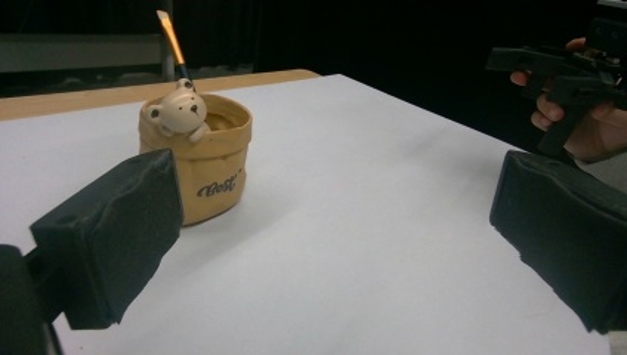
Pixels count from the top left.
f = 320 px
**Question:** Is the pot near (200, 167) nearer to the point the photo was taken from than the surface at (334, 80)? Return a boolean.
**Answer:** True

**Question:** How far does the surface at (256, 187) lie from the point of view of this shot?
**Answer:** 11.9 inches

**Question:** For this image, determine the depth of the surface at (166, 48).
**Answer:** 66.4 inches

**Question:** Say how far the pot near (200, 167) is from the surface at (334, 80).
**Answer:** 20.4 inches

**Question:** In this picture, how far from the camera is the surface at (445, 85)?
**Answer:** 40.2 inches

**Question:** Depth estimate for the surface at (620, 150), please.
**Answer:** 14.5 inches

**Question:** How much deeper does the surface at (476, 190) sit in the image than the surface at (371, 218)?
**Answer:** 3.8 inches

